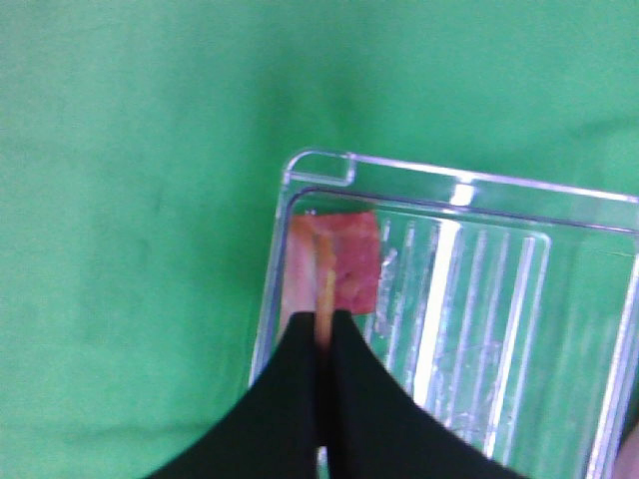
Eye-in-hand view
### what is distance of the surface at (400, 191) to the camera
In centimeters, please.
20.5 cm

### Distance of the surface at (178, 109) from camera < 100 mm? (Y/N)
N

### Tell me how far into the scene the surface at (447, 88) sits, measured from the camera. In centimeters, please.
20.5 cm

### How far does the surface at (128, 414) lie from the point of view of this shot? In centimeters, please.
19.6 cm

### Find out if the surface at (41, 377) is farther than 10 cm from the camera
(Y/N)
Y

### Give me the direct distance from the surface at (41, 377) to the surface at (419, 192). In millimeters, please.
165 mm

